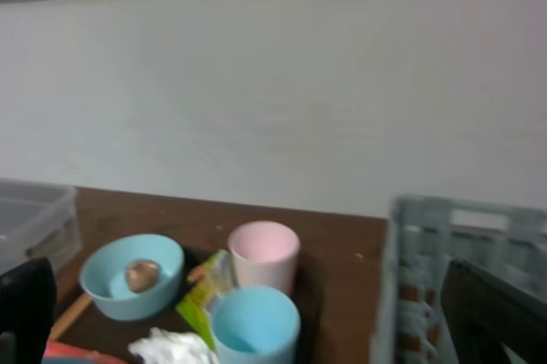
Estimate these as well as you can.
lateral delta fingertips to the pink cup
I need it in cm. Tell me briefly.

I'd say 1.0 cm right.

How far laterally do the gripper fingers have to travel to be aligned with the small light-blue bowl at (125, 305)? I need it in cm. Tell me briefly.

14.0 cm left or so.

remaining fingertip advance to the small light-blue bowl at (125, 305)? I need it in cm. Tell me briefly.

Around 22.5 cm to go.

